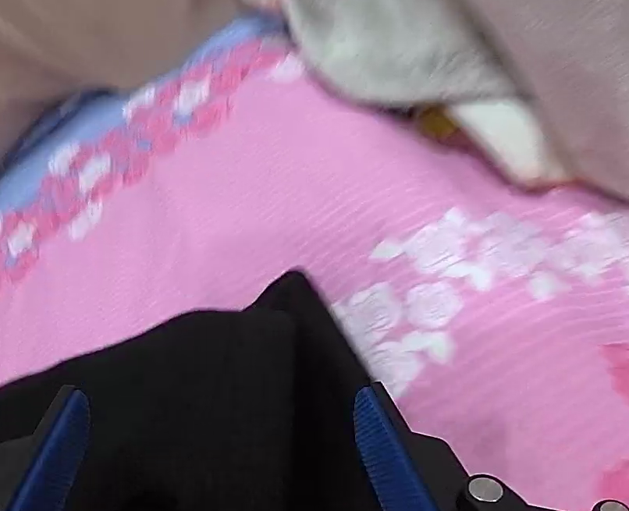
Which is nearer in depth, the surface at (432, 40) or the surface at (426, 250)? Format: JSON
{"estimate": "surface at (426, 250)"}
Guess how far the surface at (189, 258) is from the lens. (Unit: cm) No need to be exact. Format: JSON
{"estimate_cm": 26}
How far away does the surface at (532, 434) sit from the point where this was shot, in cm? No need to be exact. Format: JSON
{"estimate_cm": 13}
